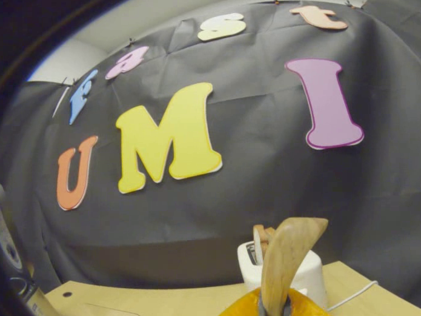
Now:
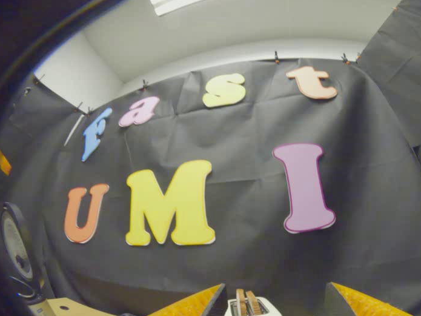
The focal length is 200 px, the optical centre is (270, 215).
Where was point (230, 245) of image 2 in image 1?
[241, 170]
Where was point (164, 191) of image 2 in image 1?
[158, 122]
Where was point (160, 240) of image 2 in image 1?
[157, 178]
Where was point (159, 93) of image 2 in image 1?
[148, 43]
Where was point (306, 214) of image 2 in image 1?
[331, 128]
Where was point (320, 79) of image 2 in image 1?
[327, 15]
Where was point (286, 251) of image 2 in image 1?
[310, 172]
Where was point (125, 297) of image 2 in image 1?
[124, 261]
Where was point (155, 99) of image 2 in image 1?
[144, 48]
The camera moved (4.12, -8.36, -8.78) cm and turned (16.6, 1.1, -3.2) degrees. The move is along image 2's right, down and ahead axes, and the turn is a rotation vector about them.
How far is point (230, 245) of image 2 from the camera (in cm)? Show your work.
Match in image 1: (241, 170)
Lens distortion: too large to triangulate
Depth by eye ≈ 54.2 cm
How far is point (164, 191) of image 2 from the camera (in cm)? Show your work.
Match in image 1: (158, 122)
Lens distortion: too large to triangulate
Depth by eye ≈ 59.1 cm
